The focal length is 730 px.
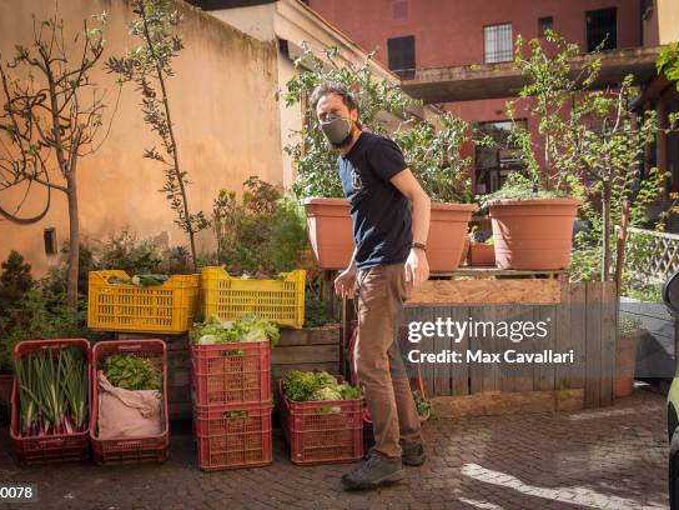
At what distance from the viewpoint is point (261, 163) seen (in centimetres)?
1069

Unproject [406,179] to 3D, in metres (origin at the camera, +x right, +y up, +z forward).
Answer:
(0.36, 0.41, 3.90)

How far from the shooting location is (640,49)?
63.1 ft

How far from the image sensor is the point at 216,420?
4442 millimetres

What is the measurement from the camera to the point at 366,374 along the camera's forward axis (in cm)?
407

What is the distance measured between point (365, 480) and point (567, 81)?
474cm

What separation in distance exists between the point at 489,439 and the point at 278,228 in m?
2.63

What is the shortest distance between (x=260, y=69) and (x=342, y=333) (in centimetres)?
621

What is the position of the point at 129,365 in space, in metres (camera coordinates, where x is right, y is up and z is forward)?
(-1.41, -0.74, 4.83)

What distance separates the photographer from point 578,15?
28.6 m

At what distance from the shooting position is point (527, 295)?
18.8 feet

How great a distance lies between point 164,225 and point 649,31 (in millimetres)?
18704

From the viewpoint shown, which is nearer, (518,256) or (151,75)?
(518,256)

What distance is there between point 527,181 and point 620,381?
1.96 meters

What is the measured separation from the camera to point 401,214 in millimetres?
4059

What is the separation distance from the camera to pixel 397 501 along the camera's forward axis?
3.98m

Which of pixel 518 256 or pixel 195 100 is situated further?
pixel 195 100

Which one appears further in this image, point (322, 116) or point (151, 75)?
point (151, 75)

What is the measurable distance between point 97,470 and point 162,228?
13.4 ft

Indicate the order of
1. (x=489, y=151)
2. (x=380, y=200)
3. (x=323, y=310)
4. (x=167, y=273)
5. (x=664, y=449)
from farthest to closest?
(x=489, y=151) → (x=167, y=273) → (x=323, y=310) → (x=664, y=449) → (x=380, y=200)

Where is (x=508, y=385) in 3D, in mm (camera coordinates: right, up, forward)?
(1322, -1020, 5704)

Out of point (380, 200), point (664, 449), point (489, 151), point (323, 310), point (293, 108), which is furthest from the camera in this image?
point (489, 151)

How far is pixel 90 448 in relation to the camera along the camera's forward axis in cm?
468
